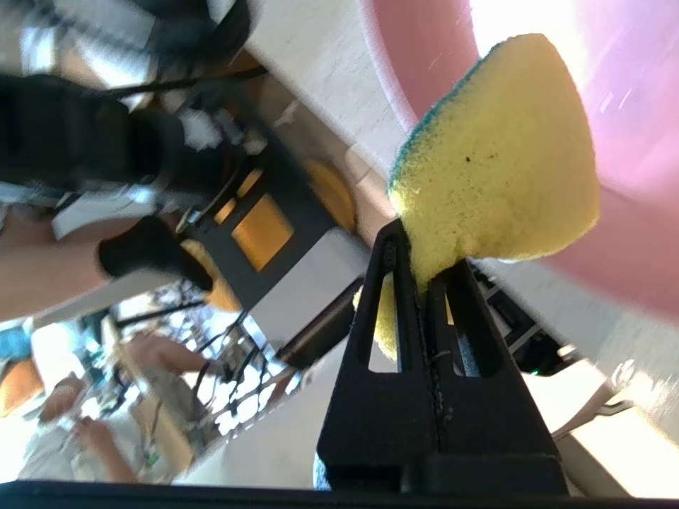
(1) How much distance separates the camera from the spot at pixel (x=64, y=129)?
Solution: about 13.1 inches
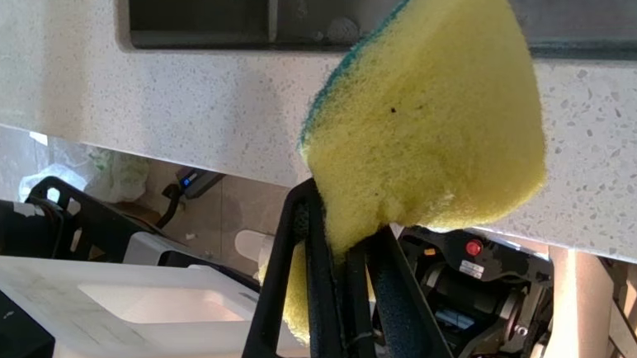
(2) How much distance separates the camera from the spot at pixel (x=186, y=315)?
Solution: about 16.3 inches
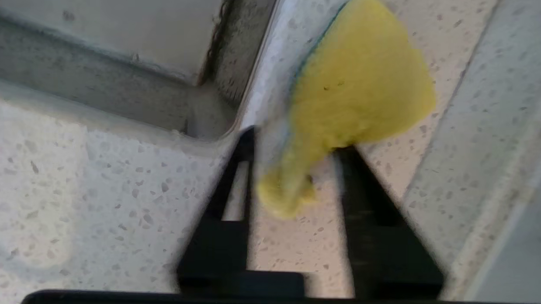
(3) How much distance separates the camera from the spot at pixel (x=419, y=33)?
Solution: about 5.5 inches
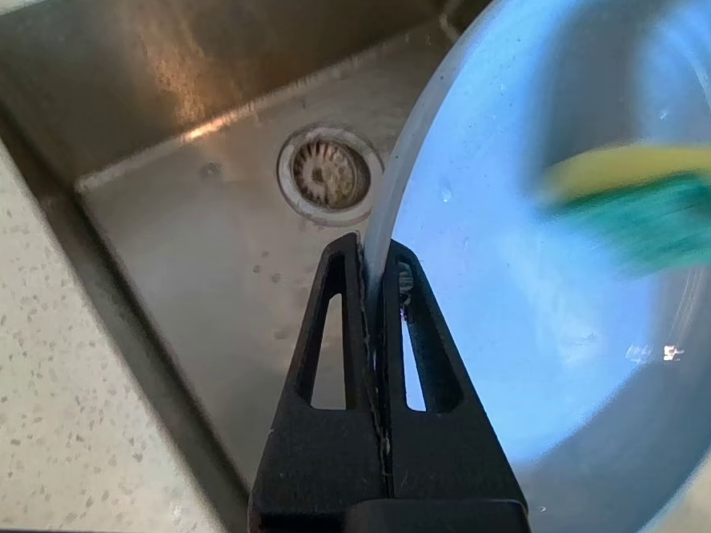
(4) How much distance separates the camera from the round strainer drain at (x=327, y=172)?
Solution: about 22.1 inches
